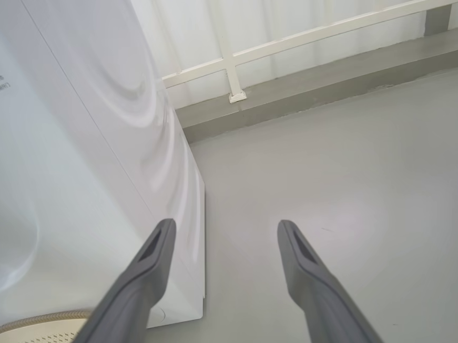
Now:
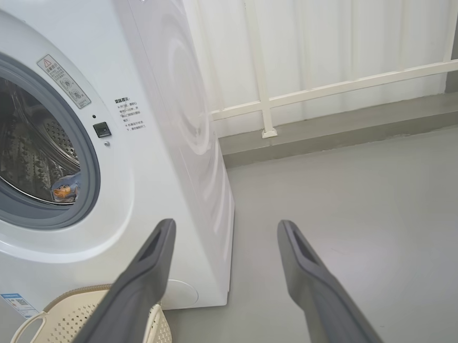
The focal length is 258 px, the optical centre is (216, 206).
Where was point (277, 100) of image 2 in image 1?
[242, 56]
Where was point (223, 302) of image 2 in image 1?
[198, 314]
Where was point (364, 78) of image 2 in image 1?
[338, 22]
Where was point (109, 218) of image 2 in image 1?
[14, 235]
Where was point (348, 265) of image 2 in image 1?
[344, 248]
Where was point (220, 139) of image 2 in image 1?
[180, 109]
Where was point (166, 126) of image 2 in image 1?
[57, 83]
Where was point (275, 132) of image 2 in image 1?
[244, 94]
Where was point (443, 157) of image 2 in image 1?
[433, 107]
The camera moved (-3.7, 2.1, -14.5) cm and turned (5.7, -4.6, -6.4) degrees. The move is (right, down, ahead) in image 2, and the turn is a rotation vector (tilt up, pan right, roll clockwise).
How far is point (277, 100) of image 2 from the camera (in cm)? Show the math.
Same point in image 1: (242, 56)
Lens distortion: small
Corrected for the turn = (242, 56) rotated by (-5.7, 4.6, 6.4) degrees = (276, 92)
Disparity in y = 92 - 100 = -8 px, too small to triangulate
Estimated depth ≈ 122.3 cm
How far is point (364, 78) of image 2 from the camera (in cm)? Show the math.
Same point in image 1: (338, 22)
Lens distortion: too large to triangulate
Estimated depth ≈ 116.7 cm
